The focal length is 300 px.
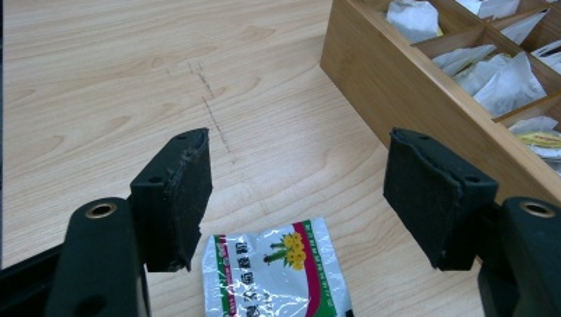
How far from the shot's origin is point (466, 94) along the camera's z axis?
17.3 cm

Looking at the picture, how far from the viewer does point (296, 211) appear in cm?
20.7

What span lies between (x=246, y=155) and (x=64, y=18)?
25.8cm

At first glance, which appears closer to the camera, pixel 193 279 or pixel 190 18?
pixel 193 279

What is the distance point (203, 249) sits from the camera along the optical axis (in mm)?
190

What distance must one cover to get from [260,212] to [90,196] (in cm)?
11.7

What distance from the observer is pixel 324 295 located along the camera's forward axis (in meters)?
0.173

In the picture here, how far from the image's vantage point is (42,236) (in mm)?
189

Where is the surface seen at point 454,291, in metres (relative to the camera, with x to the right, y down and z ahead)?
(0.106, 0.081, 0.185)

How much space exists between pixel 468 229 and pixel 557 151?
128 mm

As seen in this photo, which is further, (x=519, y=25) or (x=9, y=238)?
(x=519, y=25)

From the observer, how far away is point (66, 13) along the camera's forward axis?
316 millimetres

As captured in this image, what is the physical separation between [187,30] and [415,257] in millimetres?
294

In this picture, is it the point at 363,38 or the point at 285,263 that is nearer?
the point at 285,263

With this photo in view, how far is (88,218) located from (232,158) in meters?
0.159

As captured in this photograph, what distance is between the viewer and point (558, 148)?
0.160 m

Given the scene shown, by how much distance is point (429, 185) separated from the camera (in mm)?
86

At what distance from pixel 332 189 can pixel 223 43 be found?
0.186 meters

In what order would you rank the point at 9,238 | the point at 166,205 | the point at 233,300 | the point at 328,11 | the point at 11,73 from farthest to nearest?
the point at 328,11, the point at 11,73, the point at 9,238, the point at 233,300, the point at 166,205

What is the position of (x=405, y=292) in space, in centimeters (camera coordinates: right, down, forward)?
(7.6, 8.1, 18.3)

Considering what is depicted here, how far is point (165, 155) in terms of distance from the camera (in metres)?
0.089

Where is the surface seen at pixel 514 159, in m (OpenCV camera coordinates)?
(0.118, 0.001, 0.151)

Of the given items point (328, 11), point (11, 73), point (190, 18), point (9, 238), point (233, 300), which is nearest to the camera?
point (233, 300)
